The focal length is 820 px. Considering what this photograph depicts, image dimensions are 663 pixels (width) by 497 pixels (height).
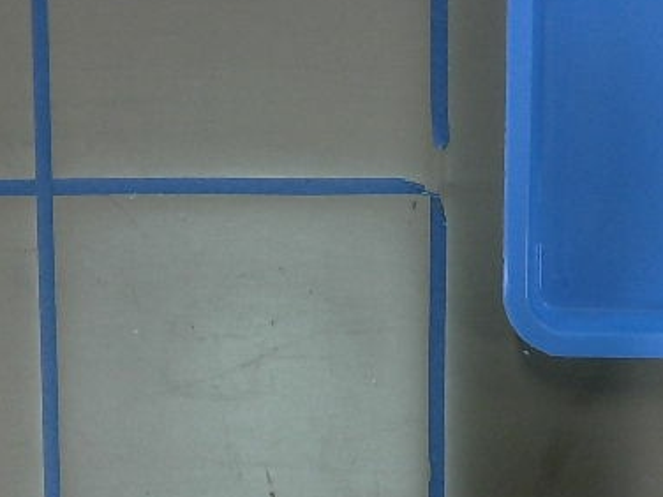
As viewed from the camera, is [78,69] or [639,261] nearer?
[639,261]

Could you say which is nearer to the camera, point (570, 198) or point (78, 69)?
point (570, 198)

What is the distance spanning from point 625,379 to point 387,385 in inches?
5.78

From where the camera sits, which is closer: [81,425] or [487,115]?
[487,115]

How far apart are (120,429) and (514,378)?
248 millimetres

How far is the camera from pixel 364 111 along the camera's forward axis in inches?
19.61

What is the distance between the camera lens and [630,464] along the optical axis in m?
0.48

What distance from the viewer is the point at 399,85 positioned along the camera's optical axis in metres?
0.49

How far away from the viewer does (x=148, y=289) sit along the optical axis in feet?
1.71

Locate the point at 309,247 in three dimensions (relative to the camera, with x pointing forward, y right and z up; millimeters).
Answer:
(506, -13, 0)

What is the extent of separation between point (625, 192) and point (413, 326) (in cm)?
15.2

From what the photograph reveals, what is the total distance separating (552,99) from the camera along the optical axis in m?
0.48

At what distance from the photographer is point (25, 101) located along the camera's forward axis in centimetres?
52.6

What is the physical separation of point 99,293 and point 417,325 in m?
0.20

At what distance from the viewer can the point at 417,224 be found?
19.55 inches

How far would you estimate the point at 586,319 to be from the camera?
1.556 ft

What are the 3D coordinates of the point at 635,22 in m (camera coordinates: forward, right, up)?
(0.472, 0.181, 0.135)

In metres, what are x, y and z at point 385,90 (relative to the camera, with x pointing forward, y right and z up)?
(0.496, 0.033, 0.096)

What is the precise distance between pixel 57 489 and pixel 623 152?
0.41 metres

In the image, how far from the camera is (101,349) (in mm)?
527
